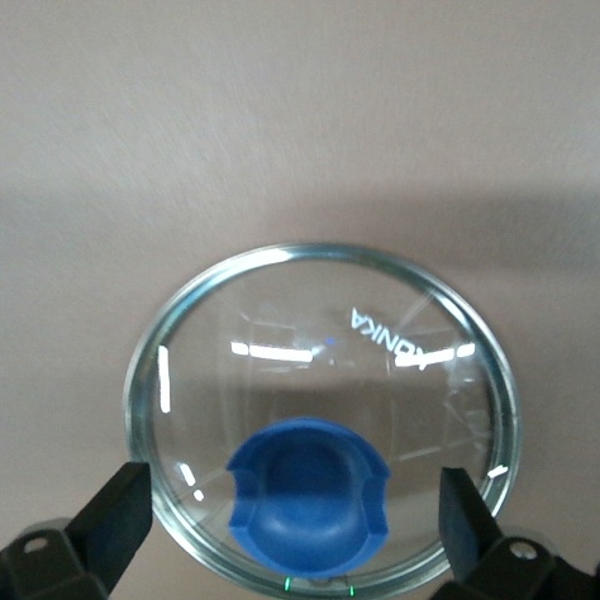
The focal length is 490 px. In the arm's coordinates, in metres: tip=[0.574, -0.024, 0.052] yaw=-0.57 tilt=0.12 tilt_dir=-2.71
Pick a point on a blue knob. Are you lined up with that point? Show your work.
Blue knob: pixel (304, 500)
Where the gripper would land: (298, 482)
Error right in the image ≈ 0.002 m
Error up in the image ≈ -0.006 m
Image right, in the arm's axes = (cos(yaw), sin(yaw)) = (cos(-0.57), sin(-0.57)) = (0.842, -0.540)
Image up, in the arm's axes = (-sin(yaw), cos(yaw)) = (0.540, 0.842)
Move = error right · image right + error up · image up = 0.002 · (0.842, -0.540) + (-0.006) · (0.540, 0.842) = (-0.002, -0.006) m
Target = tip + move = (0.574, -0.024) + (-0.002, -0.006) = (0.572, -0.030) m
Length of the move = √((-0.002)² + (-0.006)²) = 0.006 m
Lined up (within 0.02 m)? 0.006 < 0.02, so yes
